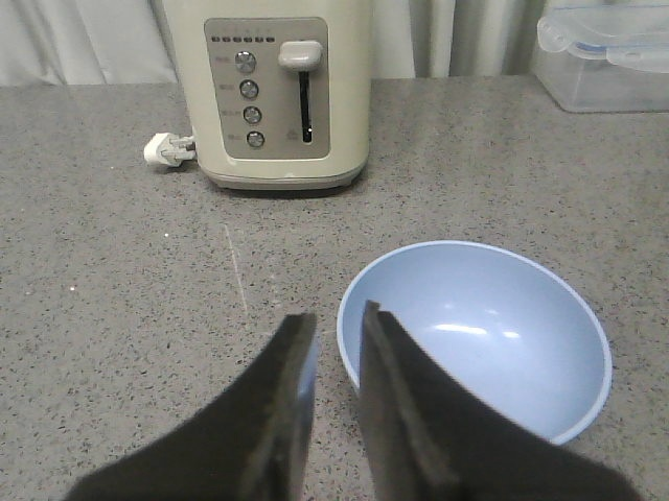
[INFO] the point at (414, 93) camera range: 59.8 centimeters.
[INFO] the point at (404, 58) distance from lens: 62.1 centimeters.
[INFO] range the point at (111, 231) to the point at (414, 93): 36.5 centimeters.
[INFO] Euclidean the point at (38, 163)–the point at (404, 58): 41.3 centimeters.
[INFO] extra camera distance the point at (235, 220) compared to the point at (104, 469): 35.7 centimeters.
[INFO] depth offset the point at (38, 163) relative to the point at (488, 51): -13.8 centimeters.
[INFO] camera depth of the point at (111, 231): 41.2 centimeters.
